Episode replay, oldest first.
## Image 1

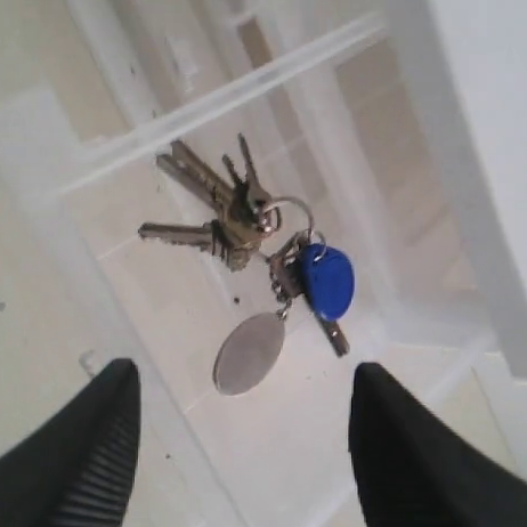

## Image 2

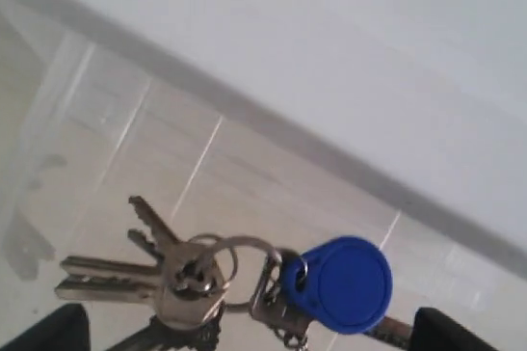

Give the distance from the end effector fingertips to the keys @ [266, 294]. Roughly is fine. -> approx 0.03m
